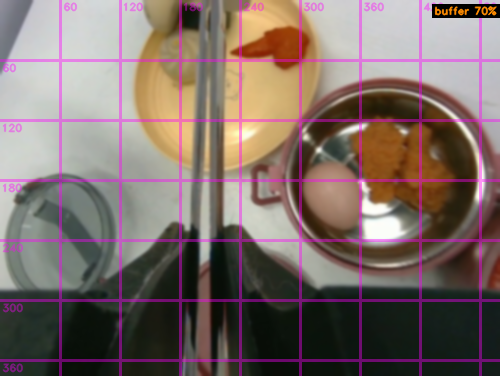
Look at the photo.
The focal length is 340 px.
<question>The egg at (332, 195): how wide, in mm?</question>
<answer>44</answer>
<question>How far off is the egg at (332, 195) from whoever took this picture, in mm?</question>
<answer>277</answer>
